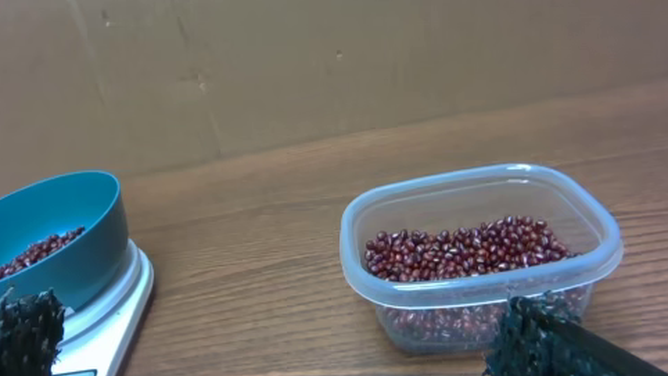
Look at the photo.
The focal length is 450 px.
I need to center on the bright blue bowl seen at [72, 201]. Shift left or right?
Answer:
left
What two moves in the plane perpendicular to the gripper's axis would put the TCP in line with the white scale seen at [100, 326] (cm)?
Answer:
left: 14.5 centimeters; down: 19.9 centimeters
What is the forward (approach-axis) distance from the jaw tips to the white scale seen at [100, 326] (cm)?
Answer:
about 19.0 centimeters
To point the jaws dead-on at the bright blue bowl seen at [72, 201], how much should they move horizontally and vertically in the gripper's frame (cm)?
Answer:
left: 21.1 centimeters; down: 15.8 centimeters
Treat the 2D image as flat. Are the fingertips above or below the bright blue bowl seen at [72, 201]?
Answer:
below
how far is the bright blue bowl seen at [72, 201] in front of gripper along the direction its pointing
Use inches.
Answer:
about 12.3 inches
